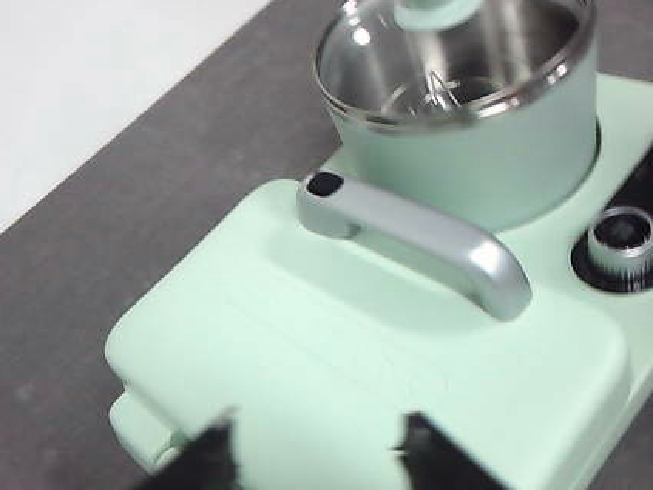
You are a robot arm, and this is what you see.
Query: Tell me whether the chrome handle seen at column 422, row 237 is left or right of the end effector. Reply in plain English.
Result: To reach the chrome handle seen at column 422, row 237, the hand has to go right.
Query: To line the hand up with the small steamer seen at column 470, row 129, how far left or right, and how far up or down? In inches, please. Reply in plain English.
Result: Lining up the fingers on the small steamer seen at column 470, row 129 means moving them 3.0 in to the right and 0.5 in up.
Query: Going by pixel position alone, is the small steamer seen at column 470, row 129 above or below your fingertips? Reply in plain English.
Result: In the 2D image, the small steamer seen at column 470, row 129 is above the fingertips.
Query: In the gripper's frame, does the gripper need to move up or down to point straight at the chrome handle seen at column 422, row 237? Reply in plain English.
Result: For pointing at the chrome handle seen at column 422, row 237, the required vertical shift in the gripper's own frame is down.
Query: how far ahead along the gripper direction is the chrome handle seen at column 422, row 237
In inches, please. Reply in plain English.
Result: Only counting the approach direction, the chrome handle seen at column 422, row 237 is forward of the fingertip plane by 8.1 in.
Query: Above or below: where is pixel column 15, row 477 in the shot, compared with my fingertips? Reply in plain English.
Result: In the shot, pixel column 15, row 477 is below the fingertips.
